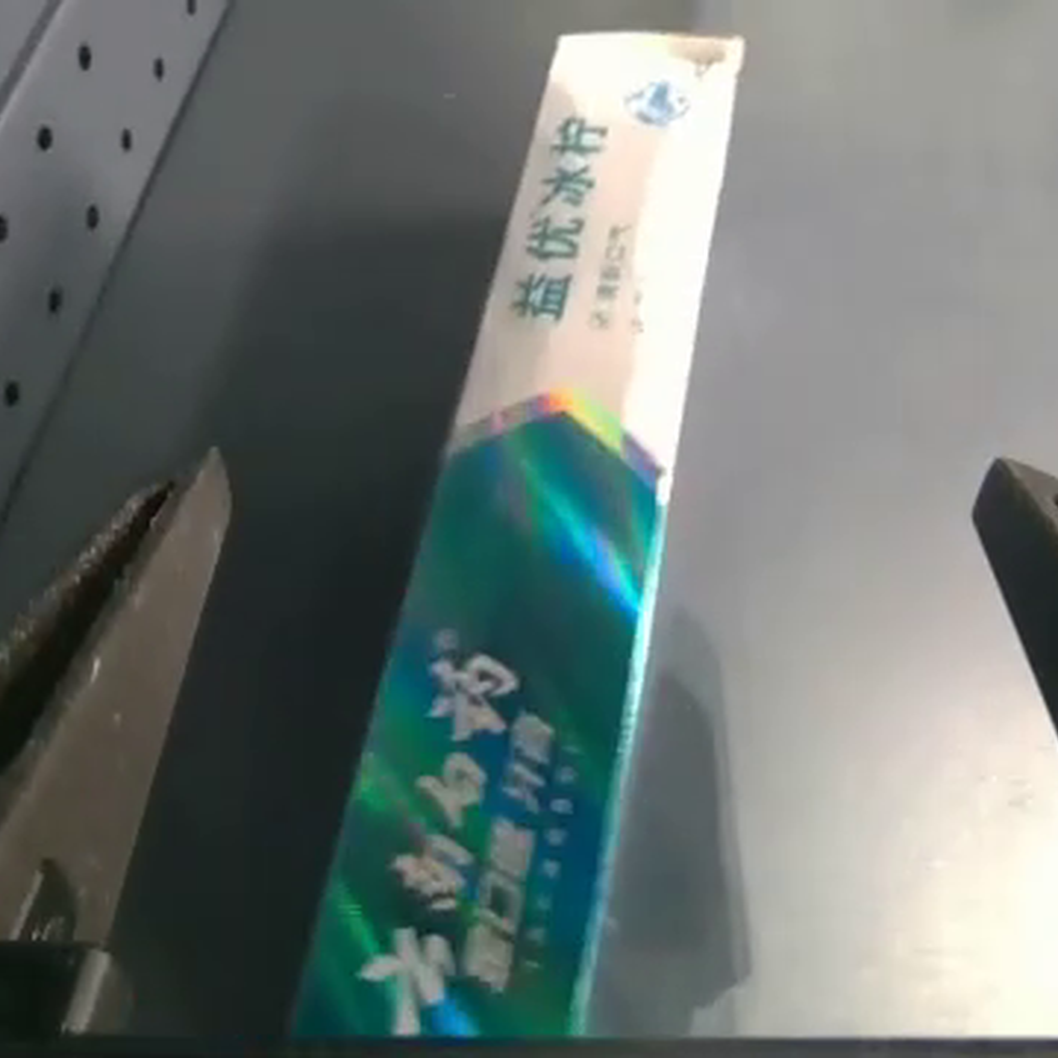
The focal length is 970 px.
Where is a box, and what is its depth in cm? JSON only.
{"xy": [462, 886], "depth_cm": 13.2}
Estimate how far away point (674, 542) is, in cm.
20.1
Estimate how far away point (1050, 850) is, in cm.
17.6
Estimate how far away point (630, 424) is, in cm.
15.6
